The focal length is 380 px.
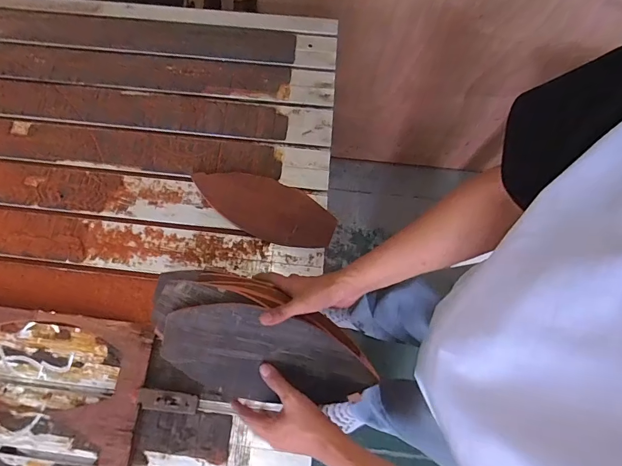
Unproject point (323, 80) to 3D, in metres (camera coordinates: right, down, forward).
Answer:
(0.023, -0.346, 0.844)

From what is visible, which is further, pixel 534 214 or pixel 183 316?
pixel 183 316

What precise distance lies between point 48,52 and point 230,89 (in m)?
0.438

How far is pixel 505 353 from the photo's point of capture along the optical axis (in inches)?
13.92

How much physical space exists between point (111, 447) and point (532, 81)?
1521 millimetres

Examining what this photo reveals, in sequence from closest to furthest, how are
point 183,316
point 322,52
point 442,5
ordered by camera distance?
point 183,316
point 322,52
point 442,5

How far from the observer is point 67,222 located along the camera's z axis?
2.242ft

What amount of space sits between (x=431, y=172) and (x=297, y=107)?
983mm

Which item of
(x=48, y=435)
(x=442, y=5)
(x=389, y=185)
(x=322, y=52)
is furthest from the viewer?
(x=389, y=185)

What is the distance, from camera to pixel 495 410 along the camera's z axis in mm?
356

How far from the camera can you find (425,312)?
2.492 ft

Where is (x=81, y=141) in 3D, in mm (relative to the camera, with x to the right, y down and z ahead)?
(-483, -194, 733)

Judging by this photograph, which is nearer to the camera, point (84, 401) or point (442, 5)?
point (84, 401)

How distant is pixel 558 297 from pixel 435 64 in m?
1.155

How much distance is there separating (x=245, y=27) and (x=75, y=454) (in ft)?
2.985

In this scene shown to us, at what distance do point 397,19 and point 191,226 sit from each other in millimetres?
892

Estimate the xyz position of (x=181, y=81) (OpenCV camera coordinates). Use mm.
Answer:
(-291, -340, 797)

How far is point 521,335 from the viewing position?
0.341 meters

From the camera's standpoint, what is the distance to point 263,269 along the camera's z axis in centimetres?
70.7

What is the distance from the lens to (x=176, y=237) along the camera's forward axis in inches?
27.73

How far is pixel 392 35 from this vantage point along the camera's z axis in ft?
3.859

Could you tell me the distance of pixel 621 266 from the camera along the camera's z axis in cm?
26.7

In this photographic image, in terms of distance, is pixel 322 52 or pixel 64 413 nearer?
pixel 64 413
